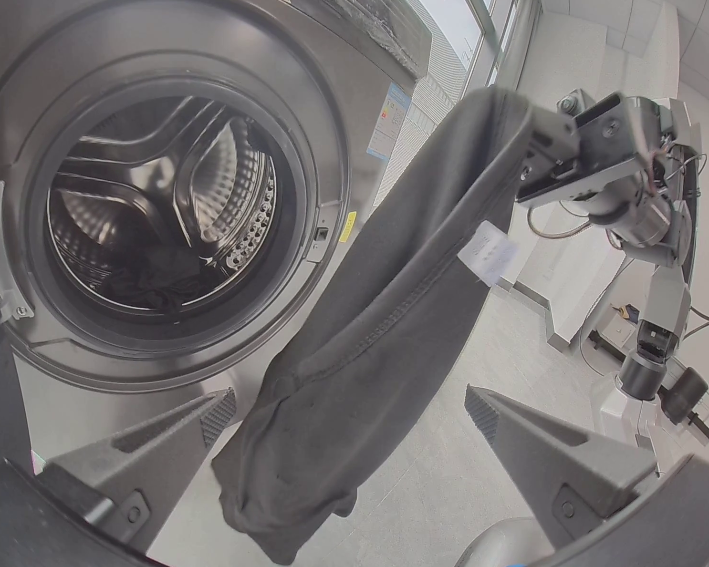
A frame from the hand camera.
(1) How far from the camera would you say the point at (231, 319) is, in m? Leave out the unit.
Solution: 0.332
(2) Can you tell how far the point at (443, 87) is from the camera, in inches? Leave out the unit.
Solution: 52.1
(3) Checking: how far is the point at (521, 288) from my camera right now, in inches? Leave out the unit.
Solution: 91.2
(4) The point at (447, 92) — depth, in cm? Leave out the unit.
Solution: 138.6
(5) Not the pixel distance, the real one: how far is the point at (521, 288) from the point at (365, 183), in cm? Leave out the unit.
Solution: 261.2
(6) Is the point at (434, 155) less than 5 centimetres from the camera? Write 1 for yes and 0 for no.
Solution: 0
